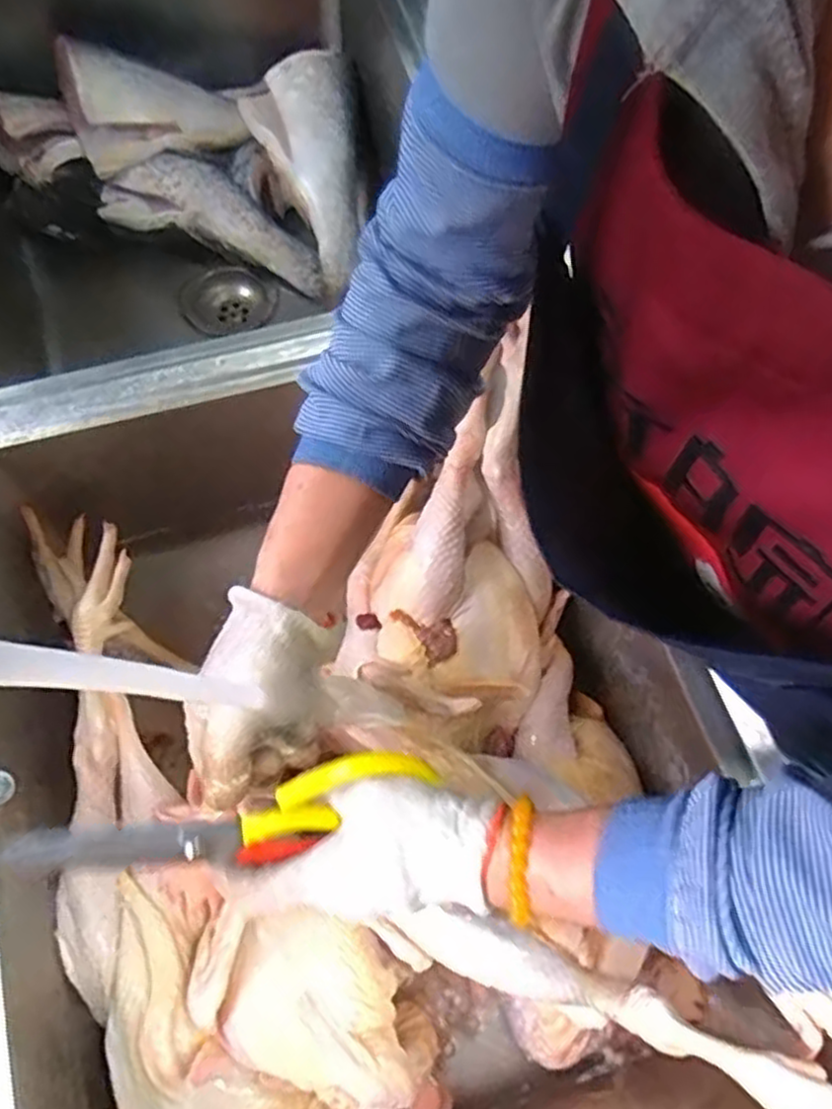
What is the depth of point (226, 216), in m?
0.803
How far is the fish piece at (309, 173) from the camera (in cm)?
83.1
